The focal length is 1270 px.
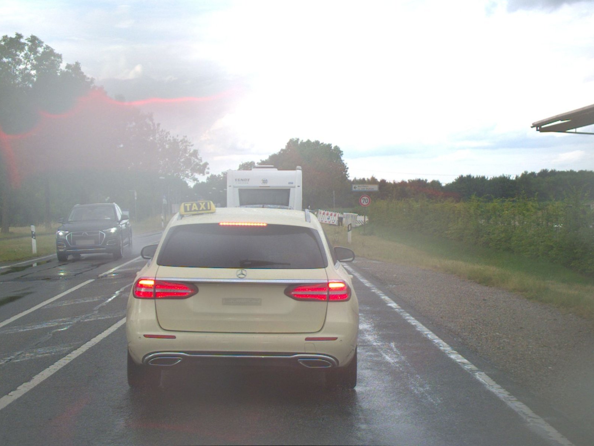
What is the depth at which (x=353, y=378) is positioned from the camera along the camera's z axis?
935cm

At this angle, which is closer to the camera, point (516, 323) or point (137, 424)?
point (137, 424)

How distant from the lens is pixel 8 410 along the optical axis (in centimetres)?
926

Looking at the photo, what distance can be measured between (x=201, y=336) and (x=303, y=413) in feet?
3.00

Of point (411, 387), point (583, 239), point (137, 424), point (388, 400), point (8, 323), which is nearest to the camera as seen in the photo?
point (137, 424)

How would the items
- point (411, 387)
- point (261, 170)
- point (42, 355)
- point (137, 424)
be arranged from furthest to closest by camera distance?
1. point (261, 170)
2. point (42, 355)
3. point (411, 387)
4. point (137, 424)

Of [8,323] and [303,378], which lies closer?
[303,378]

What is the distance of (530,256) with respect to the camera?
37.1m

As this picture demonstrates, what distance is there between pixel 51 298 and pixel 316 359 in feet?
40.7

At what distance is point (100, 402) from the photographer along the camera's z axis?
9817mm

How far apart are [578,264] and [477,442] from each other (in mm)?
24593

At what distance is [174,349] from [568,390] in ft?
12.4

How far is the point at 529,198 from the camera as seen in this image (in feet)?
129

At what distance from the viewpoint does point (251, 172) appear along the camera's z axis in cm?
3821

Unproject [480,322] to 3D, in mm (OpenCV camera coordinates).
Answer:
(2496, 1339, 17348)

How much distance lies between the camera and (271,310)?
921 cm

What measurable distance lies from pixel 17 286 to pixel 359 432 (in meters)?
16.5

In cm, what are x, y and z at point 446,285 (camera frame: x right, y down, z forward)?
(297, 125, 2544)

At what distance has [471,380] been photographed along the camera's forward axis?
36.1 feet

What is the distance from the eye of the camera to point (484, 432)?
28.5ft

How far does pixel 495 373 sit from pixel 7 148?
59.8 metres

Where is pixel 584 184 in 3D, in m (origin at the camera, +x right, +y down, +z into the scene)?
(7.10, -0.94, 31.59)

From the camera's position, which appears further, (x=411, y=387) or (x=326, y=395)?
(x=411, y=387)
